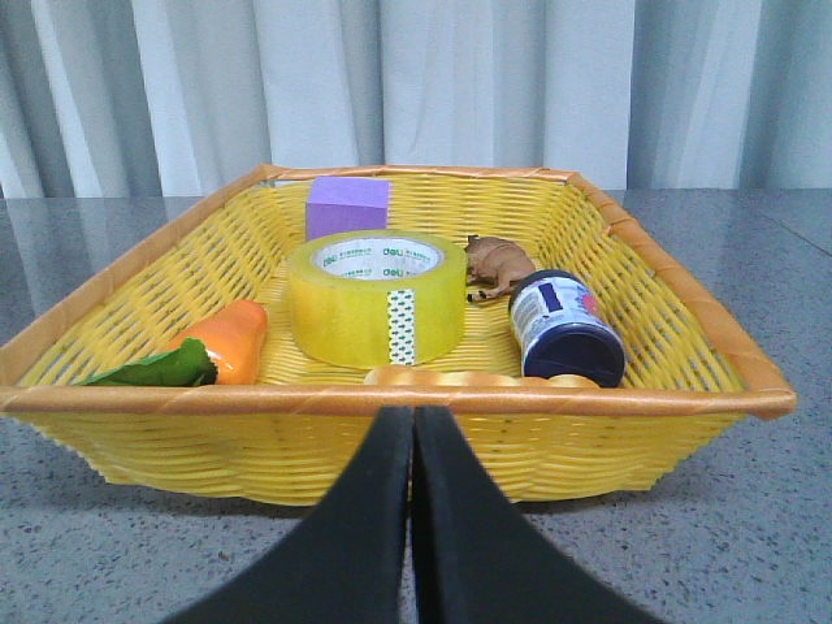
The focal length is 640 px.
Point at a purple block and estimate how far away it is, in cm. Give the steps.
Location: (342, 204)
Endpoints: (307, 208), (386, 208)
Size in the image = 386 − 307 = 79 px
True size ≈ 5.8 cm
Distance = focal length × true size / size in the image = 640 × 5.8 / 79 = 47.0 cm
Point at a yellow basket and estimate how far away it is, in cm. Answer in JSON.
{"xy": [273, 441], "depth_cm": 23.0}
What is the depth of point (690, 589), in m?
0.233
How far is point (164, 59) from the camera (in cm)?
70.7
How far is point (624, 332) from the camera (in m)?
0.342
